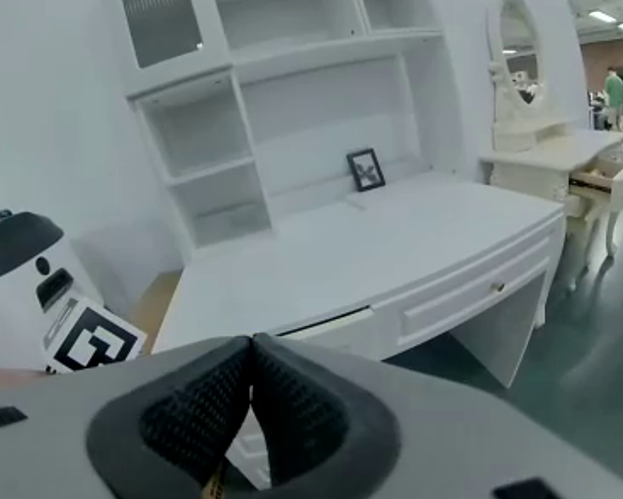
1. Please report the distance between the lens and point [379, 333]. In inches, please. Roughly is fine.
20in
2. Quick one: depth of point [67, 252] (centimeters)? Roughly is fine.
60cm
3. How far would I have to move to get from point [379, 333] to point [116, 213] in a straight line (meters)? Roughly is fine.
0.97m
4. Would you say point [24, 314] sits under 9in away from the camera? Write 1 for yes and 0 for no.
0
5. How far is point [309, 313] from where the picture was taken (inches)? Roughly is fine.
18in
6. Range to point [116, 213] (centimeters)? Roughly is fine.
80cm
